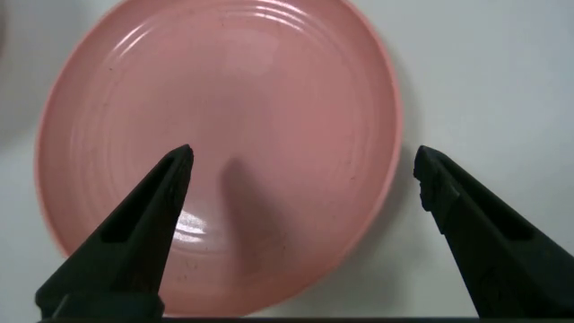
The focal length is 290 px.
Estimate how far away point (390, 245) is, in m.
0.123
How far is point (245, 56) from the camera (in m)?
0.154
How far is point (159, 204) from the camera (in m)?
0.085
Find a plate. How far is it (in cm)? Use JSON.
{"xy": [254, 80], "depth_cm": 15.2}
